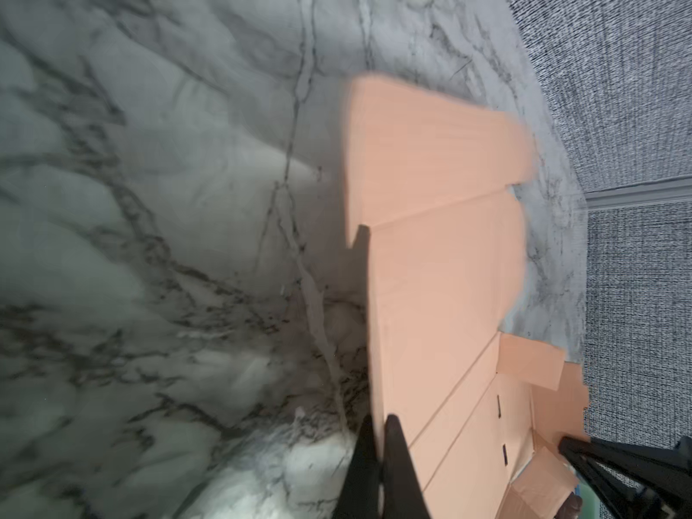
Depth-wise, of point (506, 50) and point (472, 355), the nearer is point (472, 355).
Point (63, 444) sits 67 mm from the camera.
From the viewpoint of this photo, point (229, 112) is 91 mm away.
Measured in 3D, the distance from point (493, 349) to point (63, 444) is 214 mm.
Comparing point (206, 492) with point (673, 127), the object at greater depth is point (673, 127).
By my estimate, point (493, 349) is 200 mm from the camera.
Measured point to point, point (206, 492) and point (673, 127) are 708 mm apart.
The straight-line distance between point (506, 50) and point (472, 355) is 267 mm.
